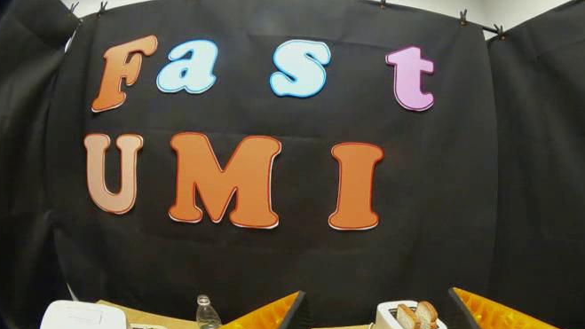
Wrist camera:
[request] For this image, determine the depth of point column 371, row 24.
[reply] around 36.7 inches
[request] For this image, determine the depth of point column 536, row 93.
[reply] around 28.7 inches
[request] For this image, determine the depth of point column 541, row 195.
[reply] around 26.3 inches
